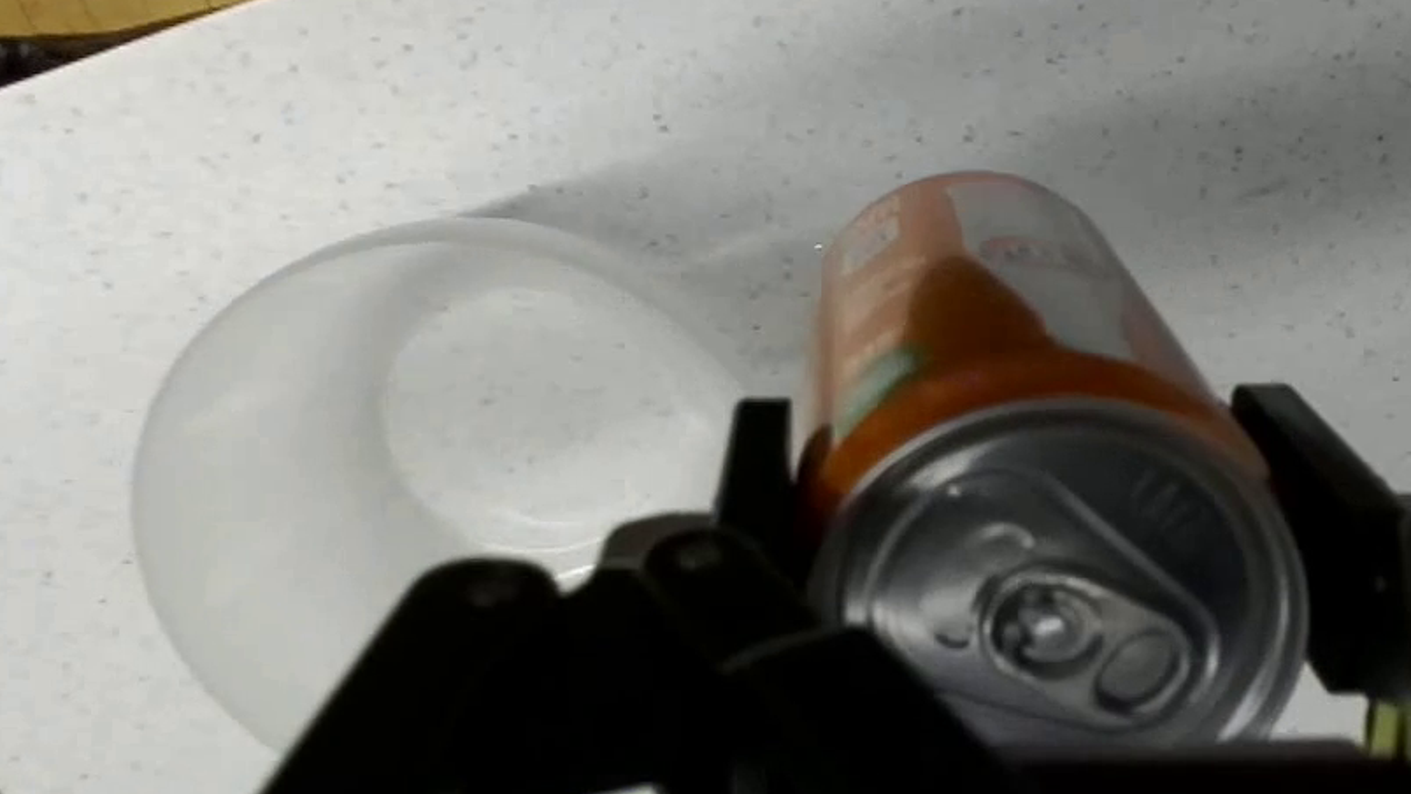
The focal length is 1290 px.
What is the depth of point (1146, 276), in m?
0.44
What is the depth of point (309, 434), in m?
0.43
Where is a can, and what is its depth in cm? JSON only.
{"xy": [1057, 547], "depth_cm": 13.2}
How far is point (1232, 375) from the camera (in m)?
0.45
